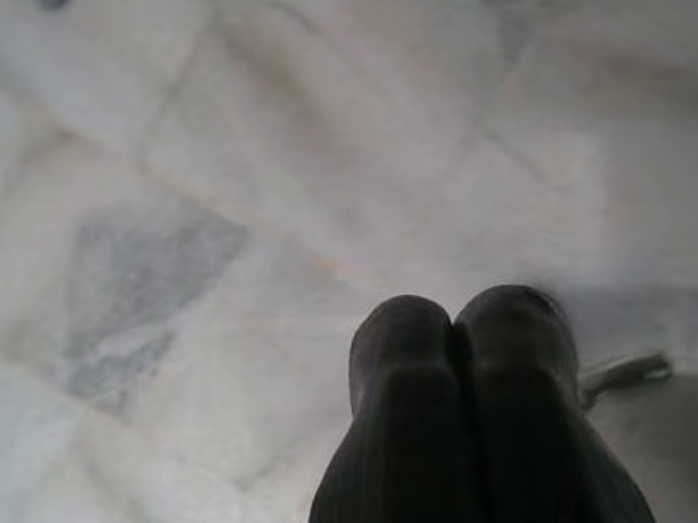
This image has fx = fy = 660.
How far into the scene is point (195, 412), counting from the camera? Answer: 689 millimetres
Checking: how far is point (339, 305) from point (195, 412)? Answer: 188 millimetres
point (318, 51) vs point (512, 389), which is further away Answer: point (318, 51)
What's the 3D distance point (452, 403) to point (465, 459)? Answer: 7 millimetres
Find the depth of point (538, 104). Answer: 594 millimetres
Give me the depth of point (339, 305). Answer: 645 millimetres
